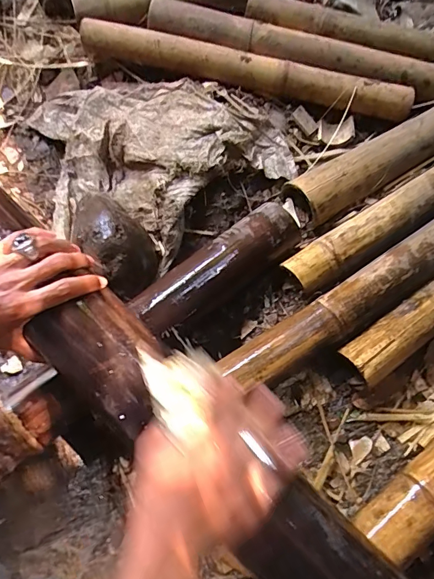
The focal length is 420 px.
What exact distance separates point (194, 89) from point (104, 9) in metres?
0.273

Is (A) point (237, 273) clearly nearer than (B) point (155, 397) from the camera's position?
No

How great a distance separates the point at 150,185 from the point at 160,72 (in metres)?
0.239

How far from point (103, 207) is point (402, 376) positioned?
0.489 metres

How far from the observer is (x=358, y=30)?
0.755 m

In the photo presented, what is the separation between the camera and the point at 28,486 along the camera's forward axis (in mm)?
514

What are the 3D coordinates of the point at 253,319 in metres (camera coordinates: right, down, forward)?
(0.053, 0.043, 0.617)

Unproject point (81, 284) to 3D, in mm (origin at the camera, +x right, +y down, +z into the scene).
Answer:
(-136, -5, 424)

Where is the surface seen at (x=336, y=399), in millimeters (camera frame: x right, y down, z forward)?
(167, 154, 595)

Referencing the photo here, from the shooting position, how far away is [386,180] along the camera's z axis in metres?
0.670

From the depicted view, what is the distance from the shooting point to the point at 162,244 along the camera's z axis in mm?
649

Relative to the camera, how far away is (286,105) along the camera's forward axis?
73.9 cm

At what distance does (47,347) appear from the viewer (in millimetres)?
436

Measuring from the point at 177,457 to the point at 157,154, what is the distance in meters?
0.465

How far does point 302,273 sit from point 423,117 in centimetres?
36.3

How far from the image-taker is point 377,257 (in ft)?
2.038

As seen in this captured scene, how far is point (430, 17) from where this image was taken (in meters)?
0.826

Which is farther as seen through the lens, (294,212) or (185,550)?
(294,212)

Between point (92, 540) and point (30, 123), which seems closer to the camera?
point (92, 540)

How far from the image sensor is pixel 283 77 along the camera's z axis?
71.8 centimetres

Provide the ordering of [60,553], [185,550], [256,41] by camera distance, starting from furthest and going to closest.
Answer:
[256,41], [60,553], [185,550]

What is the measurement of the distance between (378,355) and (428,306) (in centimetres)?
10.7

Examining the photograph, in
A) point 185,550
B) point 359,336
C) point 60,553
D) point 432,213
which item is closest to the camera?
point 185,550
